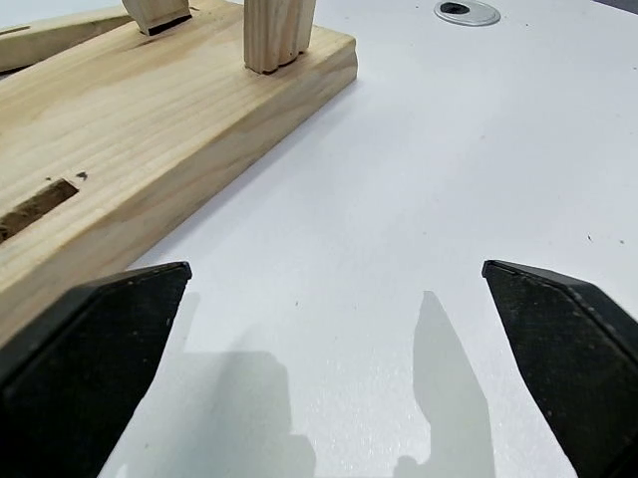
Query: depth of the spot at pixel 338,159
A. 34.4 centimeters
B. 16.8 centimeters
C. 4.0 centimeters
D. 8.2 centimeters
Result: B
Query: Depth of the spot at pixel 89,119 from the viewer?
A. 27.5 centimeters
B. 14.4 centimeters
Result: B
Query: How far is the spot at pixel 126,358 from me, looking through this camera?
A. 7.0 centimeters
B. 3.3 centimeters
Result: A
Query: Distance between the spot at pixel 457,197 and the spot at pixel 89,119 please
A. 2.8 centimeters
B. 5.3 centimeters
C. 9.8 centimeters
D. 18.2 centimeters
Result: D
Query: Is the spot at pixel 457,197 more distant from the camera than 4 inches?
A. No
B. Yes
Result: B
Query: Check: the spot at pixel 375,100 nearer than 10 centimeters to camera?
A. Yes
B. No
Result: B
